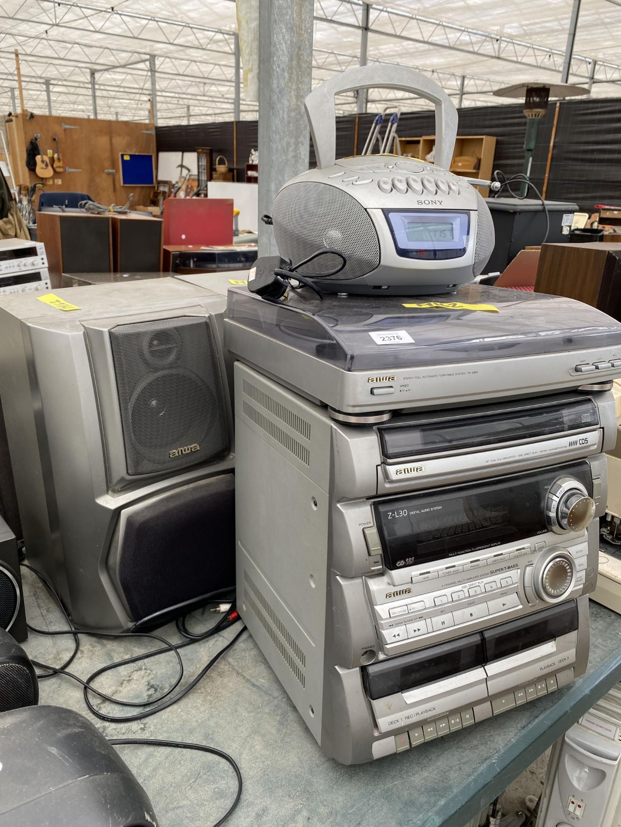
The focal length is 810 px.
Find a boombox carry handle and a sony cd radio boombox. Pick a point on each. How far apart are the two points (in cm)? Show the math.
Boombox carry handle: pixel (370, 80), depth ~ 116.0 cm
Sony cd radio boombox: pixel (383, 203), depth ~ 105.4 cm
Difference in the image plane ~ 20.5 cm
Depth difference = 116.0 - 105.4 = 10.6 cm
Straight-line distance = sqrt(difference in the image plane**2 + depth difference**2) = sqrt(20.5**2 + 10.6**2) = 23.1 cm
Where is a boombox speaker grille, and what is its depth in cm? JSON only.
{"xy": [168, 393], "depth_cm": 118.3}
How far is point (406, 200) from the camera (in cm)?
106.3
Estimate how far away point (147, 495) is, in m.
1.182
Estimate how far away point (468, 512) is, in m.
0.996
